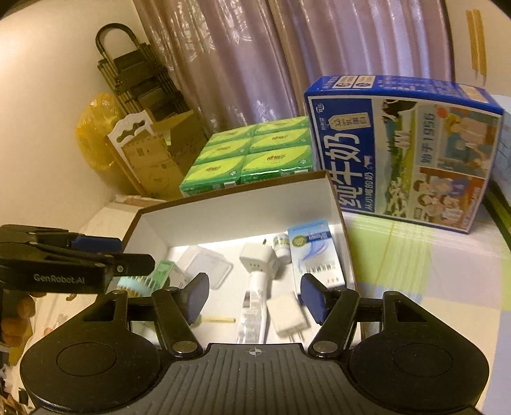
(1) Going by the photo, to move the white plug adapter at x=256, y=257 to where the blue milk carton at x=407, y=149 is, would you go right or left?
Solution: right
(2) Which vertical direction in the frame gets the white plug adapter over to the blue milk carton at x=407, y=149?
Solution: up
